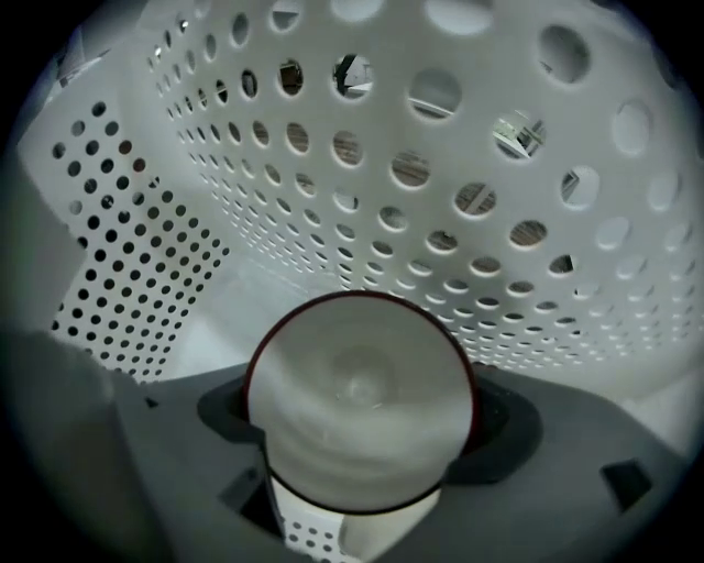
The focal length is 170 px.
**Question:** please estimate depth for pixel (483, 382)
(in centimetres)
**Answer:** ~6.1 cm.

